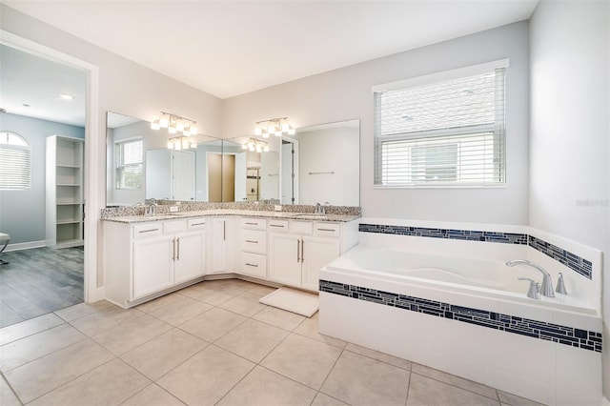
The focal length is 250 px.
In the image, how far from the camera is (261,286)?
311 centimetres

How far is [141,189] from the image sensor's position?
3090 mm

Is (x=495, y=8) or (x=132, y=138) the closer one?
(x=495, y=8)

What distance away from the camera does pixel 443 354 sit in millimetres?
1614

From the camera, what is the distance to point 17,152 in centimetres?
462

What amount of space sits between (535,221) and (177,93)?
4.25 meters

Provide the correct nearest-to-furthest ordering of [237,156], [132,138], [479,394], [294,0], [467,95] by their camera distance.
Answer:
[479,394] → [294,0] → [467,95] → [132,138] → [237,156]

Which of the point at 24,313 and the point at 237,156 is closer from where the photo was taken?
the point at 24,313

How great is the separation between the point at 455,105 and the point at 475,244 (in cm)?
138

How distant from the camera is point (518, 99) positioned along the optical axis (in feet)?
7.34

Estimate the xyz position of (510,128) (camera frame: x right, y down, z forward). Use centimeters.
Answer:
(187, -68, 228)

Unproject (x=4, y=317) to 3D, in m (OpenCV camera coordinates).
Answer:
(-2.67, 1.02, 2.22)

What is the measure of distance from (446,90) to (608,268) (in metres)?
1.94

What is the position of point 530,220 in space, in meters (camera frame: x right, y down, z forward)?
(1.98, 0.15, 2.20)

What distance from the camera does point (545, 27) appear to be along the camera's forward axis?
6.27 feet

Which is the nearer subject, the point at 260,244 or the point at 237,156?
the point at 260,244

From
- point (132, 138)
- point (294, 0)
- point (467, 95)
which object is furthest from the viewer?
point (132, 138)

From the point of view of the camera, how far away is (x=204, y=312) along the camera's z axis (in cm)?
241

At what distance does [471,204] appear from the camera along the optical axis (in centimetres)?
243

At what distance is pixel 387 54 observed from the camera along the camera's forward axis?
277cm

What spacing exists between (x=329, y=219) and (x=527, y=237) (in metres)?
1.77

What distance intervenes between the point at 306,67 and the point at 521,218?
277 cm

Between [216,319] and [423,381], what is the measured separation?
1.69 metres
